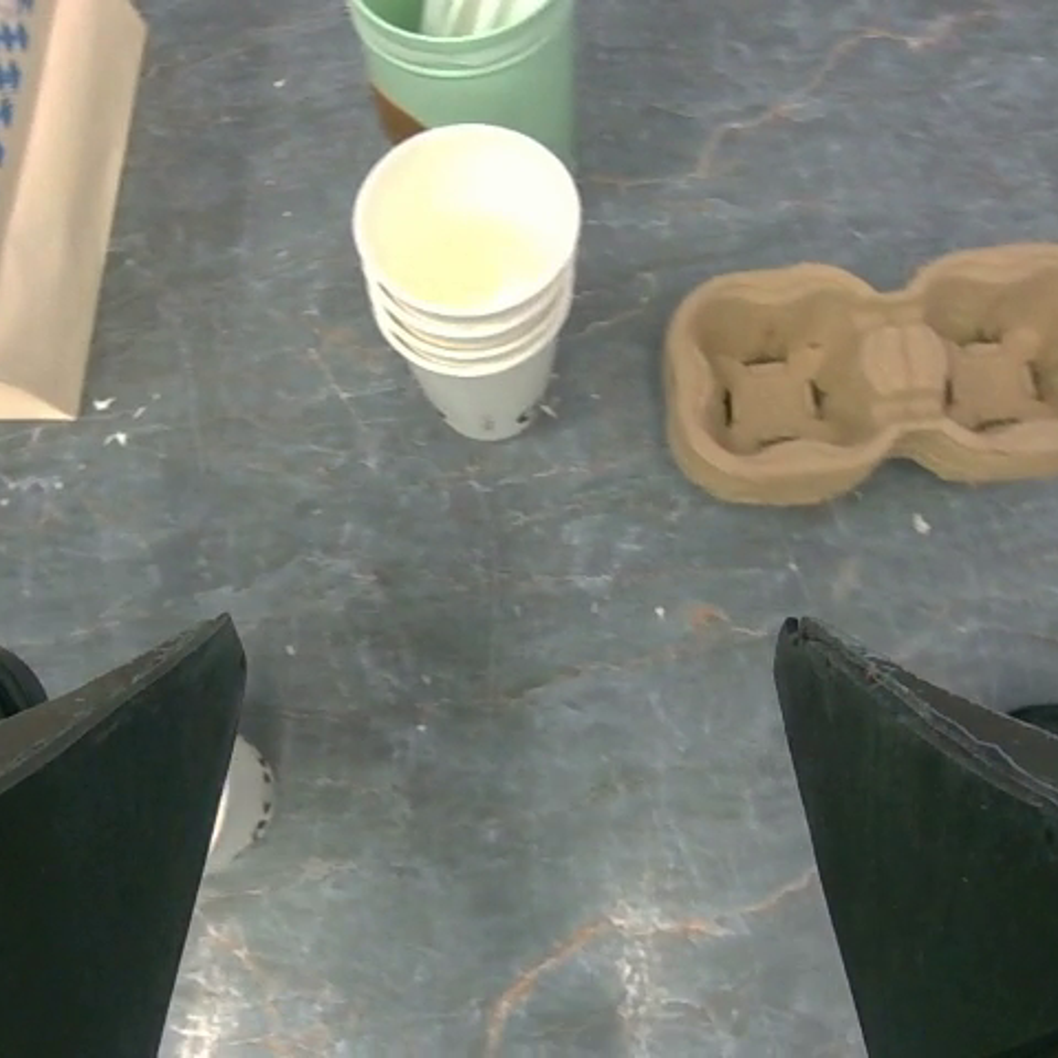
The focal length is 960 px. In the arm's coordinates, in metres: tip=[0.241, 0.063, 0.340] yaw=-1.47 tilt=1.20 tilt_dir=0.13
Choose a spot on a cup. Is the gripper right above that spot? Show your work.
Cup: at (490, 78)
Going straight down, the gripper lands at: (553, 776)
Offset right in the image ≈ -0.023 m
Offset up in the image ≈ 0.296 m
Image right, in the arm's axes = (cos(yaw), sin(yaw)) = (cos(-1.47), sin(-1.47)) = (0.101, -0.995)
Image up, in the arm's axes = (-sin(yaw), cos(yaw)) = (0.995, 0.101)
Move = offset right · image right + offset up · image up = -0.023 · (0.101, -0.995) + 0.296 · (0.995, 0.101) = (0.292, 0.053) m
Goal = tip + move = (0.241, 0.063) + (0.292, 0.053) = (0.533, 0.116) m
Length of the move = √(0.292² + 0.053²) = 0.297 m
Lined up (within 0.02 m)? 0.297 ≥ 0.02, so no
